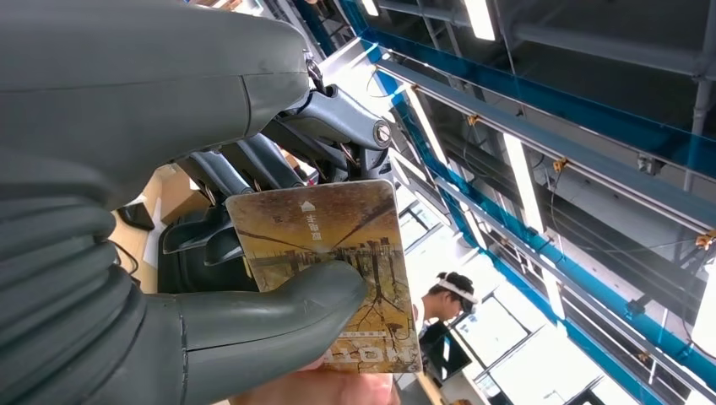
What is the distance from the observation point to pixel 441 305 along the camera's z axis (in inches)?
68.34
